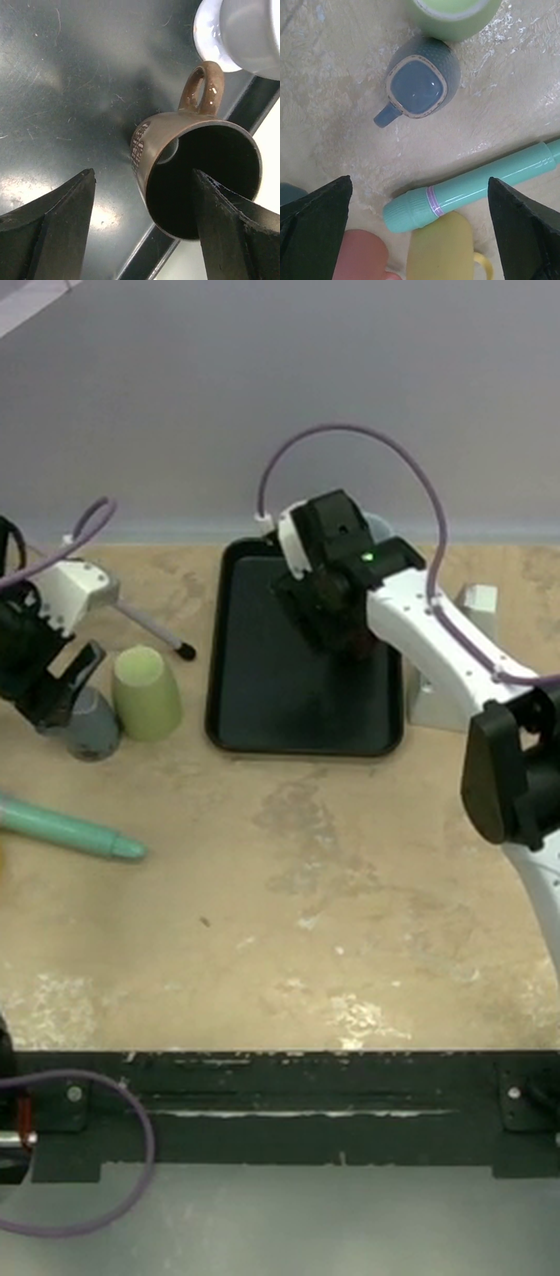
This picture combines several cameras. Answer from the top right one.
<question>How far does the TCP still need to travel forward to reach the level of the grey-blue mug at pixel (418, 86)?</question>
<answer>About 0.070 m</answer>
<question>If the jaws kept going straight ahead, would they pass within 0.03 m of the grey-blue mug at pixel (418, 86)?</question>
<answer>Yes</answer>
